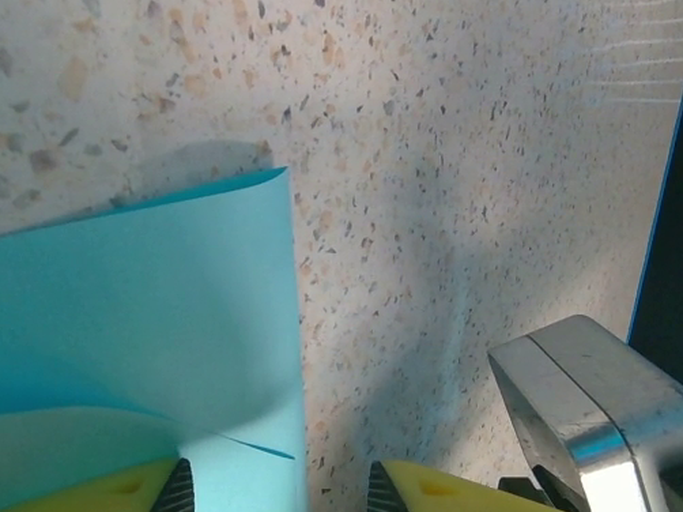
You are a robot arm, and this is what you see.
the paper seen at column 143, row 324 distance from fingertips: 3.7 cm.
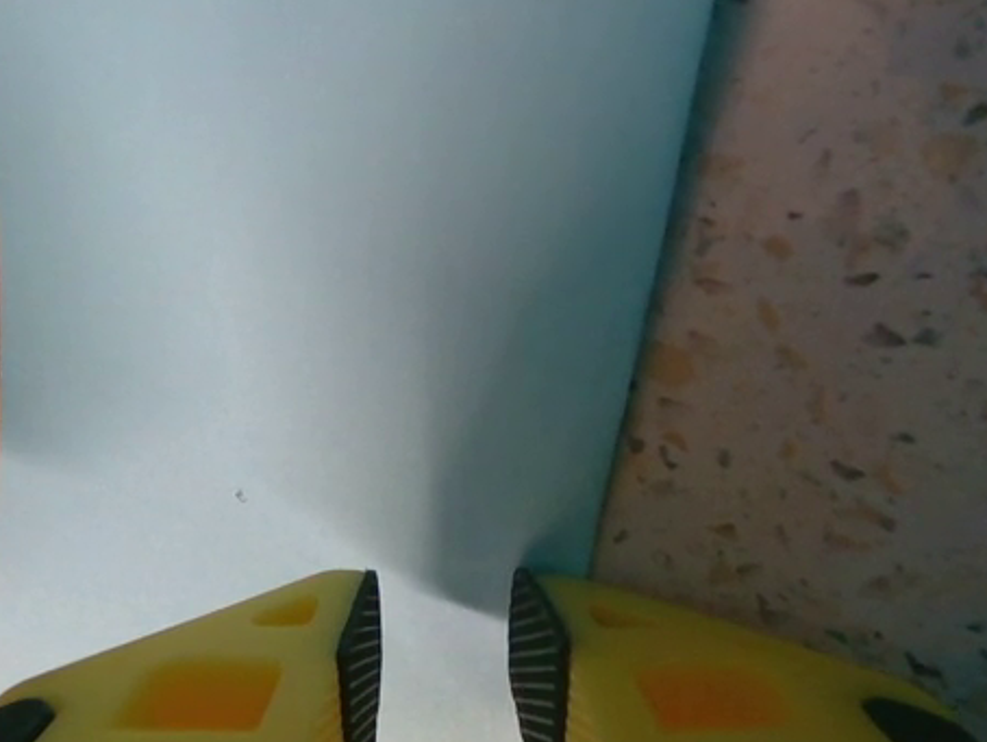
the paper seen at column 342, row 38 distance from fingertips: 6.2 cm.
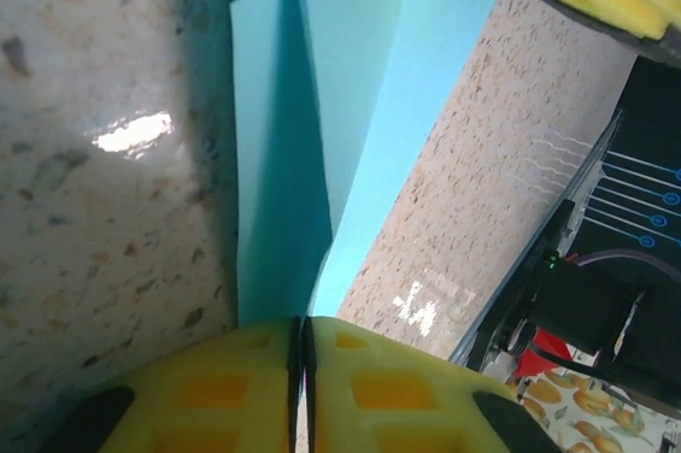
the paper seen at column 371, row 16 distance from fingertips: 6.2 cm.
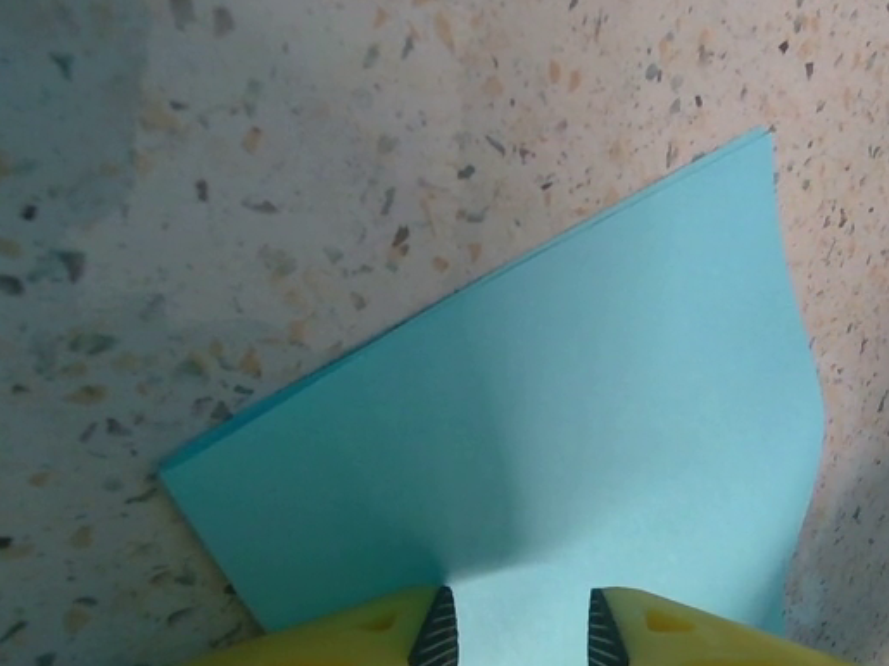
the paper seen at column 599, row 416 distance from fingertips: 3.1 cm.
